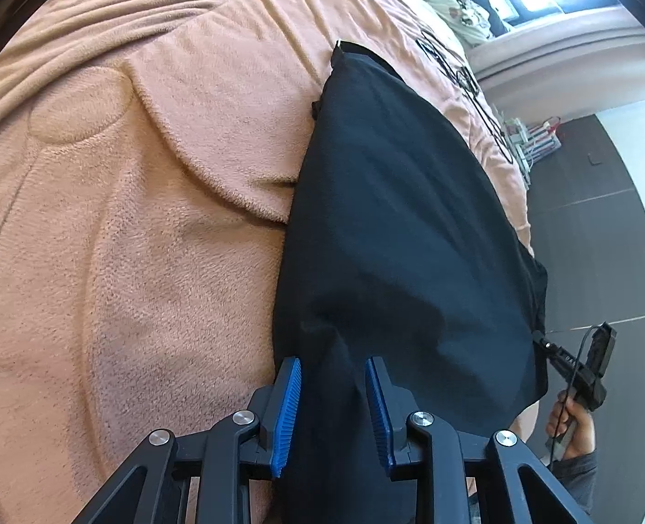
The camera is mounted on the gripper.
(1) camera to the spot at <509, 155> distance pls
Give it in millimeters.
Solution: 540
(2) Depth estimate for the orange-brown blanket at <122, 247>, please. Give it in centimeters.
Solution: 8.5
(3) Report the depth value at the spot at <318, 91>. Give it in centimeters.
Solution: 18.3
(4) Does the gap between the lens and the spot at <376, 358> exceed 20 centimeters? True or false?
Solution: False
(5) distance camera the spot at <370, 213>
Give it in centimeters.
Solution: 14.7
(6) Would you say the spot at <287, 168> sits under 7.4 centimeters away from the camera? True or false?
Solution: False
